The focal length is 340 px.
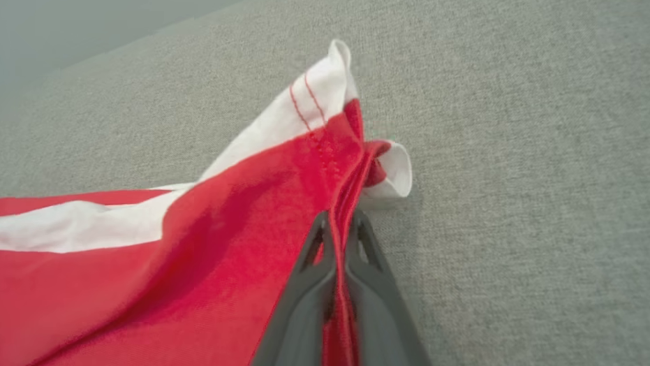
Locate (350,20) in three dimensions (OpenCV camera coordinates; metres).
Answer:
(0.015, -0.097, 0.208)

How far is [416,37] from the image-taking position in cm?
18.1

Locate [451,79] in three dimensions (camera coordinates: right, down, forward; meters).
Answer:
(0.059, -0.048, 0.160)

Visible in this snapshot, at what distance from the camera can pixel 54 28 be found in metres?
0.626

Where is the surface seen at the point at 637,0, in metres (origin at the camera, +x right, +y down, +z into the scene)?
(0.145, -0.085, 0.153)

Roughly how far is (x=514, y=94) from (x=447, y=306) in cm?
9.4

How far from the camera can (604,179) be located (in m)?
0.117

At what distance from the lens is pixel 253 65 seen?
214mm

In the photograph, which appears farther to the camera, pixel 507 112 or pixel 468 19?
pixel 468 19

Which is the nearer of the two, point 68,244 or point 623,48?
point 623,48

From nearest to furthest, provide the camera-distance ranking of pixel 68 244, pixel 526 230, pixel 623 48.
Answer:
pixel 526 230, pixel 623 48, pixel 68 244

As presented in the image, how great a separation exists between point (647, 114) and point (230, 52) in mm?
224

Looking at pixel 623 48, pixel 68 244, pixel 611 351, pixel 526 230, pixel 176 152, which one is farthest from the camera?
pixel 176 152

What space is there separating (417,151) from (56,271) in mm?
174

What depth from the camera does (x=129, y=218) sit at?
156 mm

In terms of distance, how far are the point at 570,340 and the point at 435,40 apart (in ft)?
0.471

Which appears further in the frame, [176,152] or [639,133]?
[176,152]

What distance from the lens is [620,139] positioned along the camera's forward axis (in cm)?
12.3

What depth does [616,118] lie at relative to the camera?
127mm

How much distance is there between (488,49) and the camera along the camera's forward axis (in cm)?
16.2

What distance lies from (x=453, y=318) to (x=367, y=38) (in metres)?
0.150

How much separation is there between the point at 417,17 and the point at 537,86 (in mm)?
79

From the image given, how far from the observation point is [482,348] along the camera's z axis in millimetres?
104
